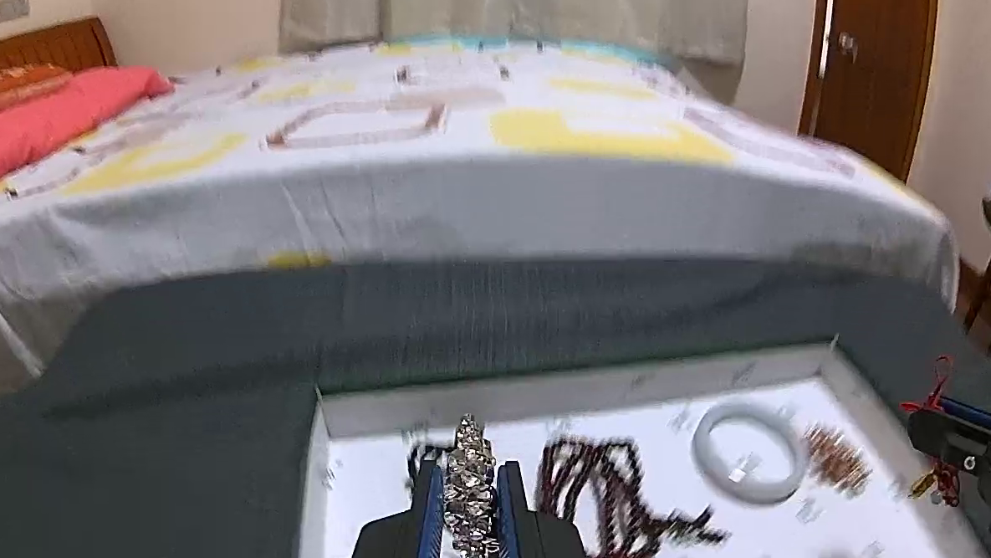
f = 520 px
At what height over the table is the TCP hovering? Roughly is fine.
91 mm
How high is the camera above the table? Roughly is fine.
194 mm
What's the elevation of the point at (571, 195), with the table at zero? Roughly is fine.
53 mm
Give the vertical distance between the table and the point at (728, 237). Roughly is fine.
23 mm
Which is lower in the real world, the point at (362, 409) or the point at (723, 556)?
the point at (723, 556)
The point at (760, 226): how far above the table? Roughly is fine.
36 mm
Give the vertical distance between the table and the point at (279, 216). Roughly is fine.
40 mm
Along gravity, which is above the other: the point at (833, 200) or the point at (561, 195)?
the point at (833, 200)
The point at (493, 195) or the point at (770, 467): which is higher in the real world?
the point at (493, 195)
